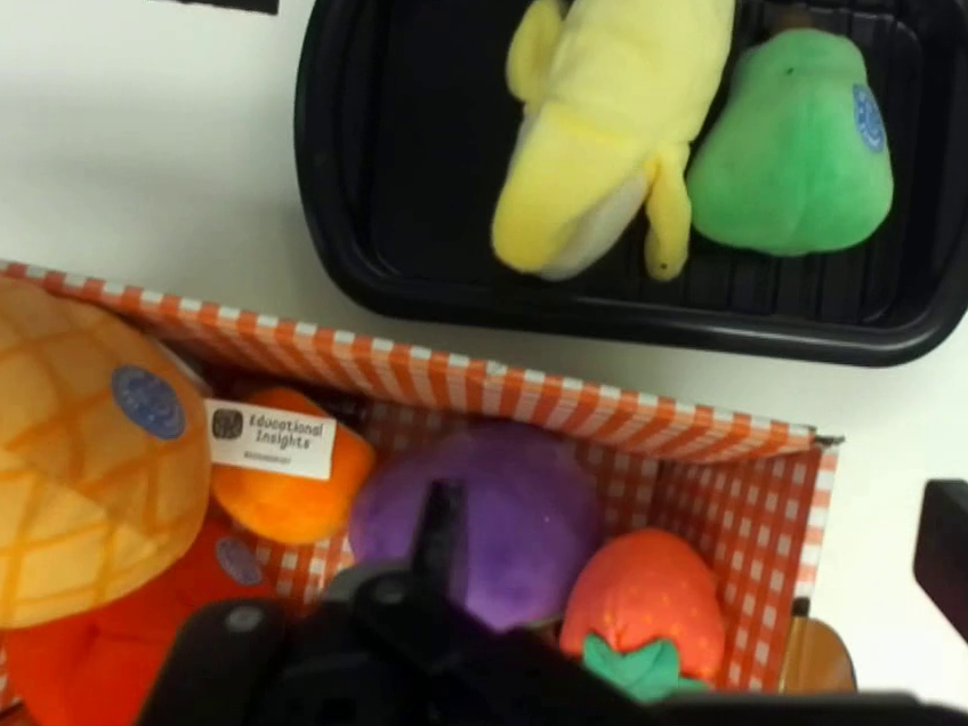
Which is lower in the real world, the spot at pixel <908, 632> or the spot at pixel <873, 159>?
The spot at pixel <908, 632>
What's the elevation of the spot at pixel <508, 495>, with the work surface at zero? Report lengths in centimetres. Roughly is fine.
7 cm
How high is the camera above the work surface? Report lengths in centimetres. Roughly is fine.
33 cm
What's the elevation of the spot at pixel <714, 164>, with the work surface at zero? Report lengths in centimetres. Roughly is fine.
5 cm
